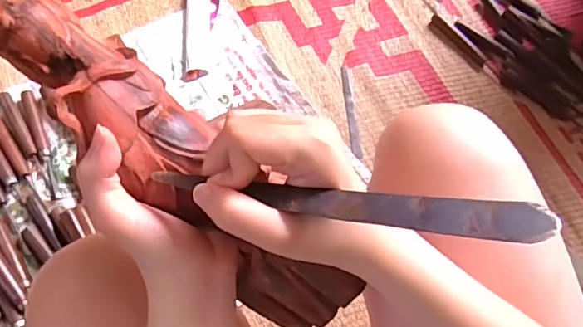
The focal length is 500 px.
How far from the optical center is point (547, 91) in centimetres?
78.5

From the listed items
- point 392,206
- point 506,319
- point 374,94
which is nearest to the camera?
point 392,206

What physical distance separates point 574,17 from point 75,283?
0.865m

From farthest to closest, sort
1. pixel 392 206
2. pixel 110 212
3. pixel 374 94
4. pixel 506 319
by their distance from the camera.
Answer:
1. pixel 374 94
2. pixel 506 319
3. pixel 110 212
4. pixel 392 206

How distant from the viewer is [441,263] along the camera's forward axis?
29.4 centimetres

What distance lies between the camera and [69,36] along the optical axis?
26.9 centimetres

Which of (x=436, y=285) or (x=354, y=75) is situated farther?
(x=354, y=75)

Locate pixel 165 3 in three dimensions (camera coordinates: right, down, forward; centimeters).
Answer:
(-21.5, -27.3, 85.9)

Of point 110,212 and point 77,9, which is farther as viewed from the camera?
point 77,9

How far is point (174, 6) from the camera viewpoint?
0.857 metres

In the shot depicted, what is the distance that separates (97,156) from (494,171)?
0.248 meters

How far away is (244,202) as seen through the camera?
0.801ft

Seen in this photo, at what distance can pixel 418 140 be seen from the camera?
35.3 centimetres

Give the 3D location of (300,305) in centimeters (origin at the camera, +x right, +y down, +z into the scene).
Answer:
(0.6, 9.1, 32.0)

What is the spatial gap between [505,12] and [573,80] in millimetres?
152

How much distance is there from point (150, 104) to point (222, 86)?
20.11 inches

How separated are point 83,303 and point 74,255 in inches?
1.27

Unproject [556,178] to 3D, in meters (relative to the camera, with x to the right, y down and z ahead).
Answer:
(0.385, 0.022, 0.730)

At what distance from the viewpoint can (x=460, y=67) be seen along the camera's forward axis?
0.816m

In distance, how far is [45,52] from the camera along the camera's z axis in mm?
263

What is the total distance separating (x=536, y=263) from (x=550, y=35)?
0.607m

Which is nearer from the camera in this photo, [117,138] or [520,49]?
[117,138]

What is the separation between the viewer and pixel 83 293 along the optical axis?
1.077 feet
